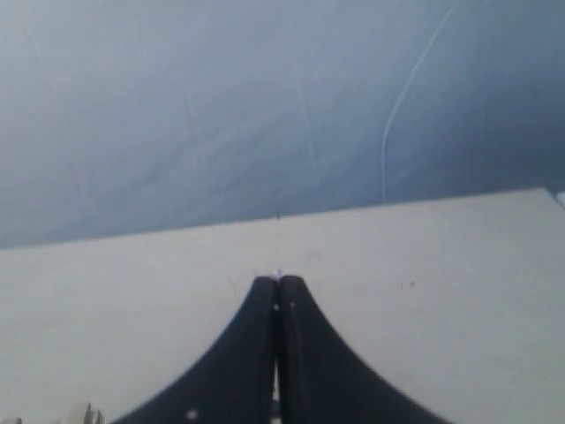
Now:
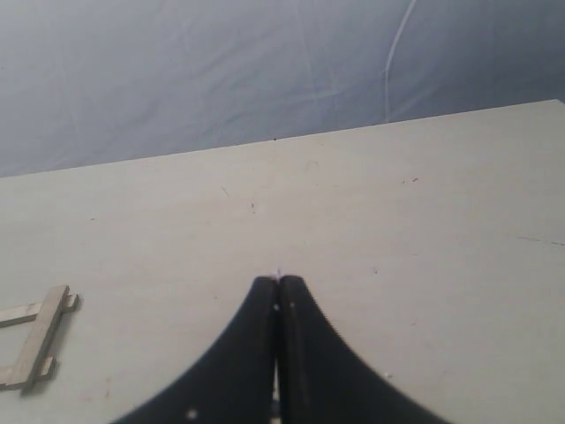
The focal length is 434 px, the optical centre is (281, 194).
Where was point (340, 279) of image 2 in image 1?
hidden
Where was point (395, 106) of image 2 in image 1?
[390, 176]
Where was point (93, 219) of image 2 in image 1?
[103, 309]
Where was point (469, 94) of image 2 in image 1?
[460, 168]
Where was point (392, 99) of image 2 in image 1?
[387, 169]
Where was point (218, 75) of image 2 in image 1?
[221, 143]
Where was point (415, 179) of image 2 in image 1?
[411, 281]
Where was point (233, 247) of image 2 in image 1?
hidden
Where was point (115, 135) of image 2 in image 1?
[118, 196]
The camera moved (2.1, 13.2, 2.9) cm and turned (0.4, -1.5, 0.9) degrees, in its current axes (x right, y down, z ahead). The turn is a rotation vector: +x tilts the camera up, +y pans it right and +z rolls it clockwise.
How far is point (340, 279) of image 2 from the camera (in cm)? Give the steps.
Same point in image 1: hidden, so can't triangulate
Estimated depth ≈ 40.4 cm
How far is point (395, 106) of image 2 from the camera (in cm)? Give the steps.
Same point in image 1: (390, 176)
Lens distortion: small
Corrected for the turn = (390, 176) rotated by (-0.4, 1.5, -0.9) degrees = (402, 177)
Shift in y = 177 − 106 = 71 px
Pixels from centre = 177 − 194 = -17 px
Depth = (focal length × move down − pixels from centre × move ahead) ÷ shift = (434 × 13.2 − (-17) × 2.9) ÷ 71 = (5728.8 − (-49.3)) ÷ 71 = 5778.1 ÷ 71 = 81.4 cm
